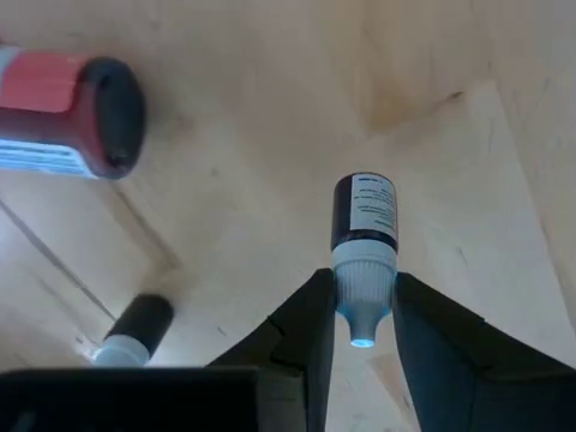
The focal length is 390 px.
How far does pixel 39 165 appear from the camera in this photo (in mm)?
130

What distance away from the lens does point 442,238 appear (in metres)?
0.164

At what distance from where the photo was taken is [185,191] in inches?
6.57

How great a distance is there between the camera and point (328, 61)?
0.461 feet

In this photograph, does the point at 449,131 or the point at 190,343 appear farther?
the point at 190,343

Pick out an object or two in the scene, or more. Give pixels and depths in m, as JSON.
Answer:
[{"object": "small dark bottle", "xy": [364, 216], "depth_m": 0.114}, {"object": "tiny black-capped bottle", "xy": [135, 330], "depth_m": 0.161}, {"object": "red bottle", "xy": [39, 101], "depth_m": 0.121}]

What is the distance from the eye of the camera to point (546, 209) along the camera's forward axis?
0.153 meters

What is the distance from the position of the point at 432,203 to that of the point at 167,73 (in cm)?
11.5

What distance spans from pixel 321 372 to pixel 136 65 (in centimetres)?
12.9

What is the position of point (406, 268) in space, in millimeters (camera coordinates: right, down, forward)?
(54, 24, 172)

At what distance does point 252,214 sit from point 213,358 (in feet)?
0.279

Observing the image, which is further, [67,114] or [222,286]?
[222,286]

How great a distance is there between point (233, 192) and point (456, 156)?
3.62 inches

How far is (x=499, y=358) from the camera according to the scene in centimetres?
5.7

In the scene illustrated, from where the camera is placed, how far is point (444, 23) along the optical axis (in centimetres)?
13.1

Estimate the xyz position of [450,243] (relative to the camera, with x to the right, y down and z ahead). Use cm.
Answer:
(7.1, 1.2, 16.4)

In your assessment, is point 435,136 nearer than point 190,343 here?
Yes

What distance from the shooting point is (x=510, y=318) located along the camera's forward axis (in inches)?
6.95
